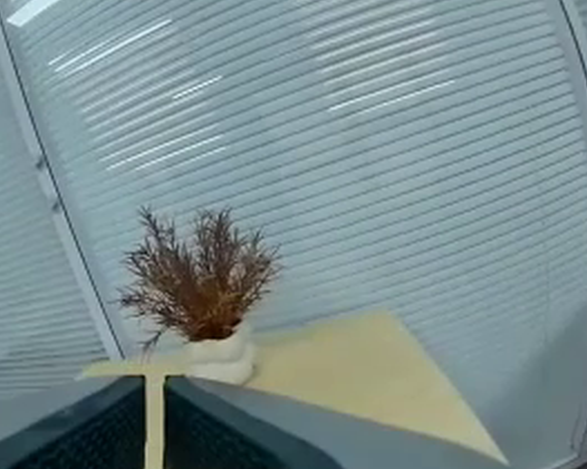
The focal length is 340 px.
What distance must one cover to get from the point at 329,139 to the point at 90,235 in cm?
50.5

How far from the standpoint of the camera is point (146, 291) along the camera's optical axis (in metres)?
0.47

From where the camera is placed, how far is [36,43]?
0.50 m

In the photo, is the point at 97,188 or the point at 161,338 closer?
the point at 97,188

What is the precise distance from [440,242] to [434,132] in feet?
0.63

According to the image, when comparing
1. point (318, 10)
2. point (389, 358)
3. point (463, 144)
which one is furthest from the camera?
point (463, 144)

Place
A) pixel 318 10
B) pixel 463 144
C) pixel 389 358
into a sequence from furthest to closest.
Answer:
pixel 463 144, pixel 318 10, pixel 389 358

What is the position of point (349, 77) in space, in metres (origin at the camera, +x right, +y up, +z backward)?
(0.108, 0.265, -0.579)

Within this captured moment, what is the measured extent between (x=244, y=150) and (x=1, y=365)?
878mm

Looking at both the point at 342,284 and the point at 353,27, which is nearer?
the point at 353,27

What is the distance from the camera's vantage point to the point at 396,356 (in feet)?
1.64

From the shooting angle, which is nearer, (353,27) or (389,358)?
(389,358)

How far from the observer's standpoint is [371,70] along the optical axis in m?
0.58

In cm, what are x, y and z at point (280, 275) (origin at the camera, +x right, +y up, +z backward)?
(-2.3, -7.7, -64.9)

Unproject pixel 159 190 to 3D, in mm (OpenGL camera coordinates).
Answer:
(-246, 82, -598)

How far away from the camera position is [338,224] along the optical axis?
0.64 metres

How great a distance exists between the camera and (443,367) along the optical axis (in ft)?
2.36

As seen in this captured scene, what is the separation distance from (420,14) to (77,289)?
0.87 meters

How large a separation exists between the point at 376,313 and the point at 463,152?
0.32 m

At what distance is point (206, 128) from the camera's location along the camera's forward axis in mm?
579

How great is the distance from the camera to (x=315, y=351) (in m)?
0.56

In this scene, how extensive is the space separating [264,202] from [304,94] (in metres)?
0.20

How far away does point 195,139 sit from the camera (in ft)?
1.91
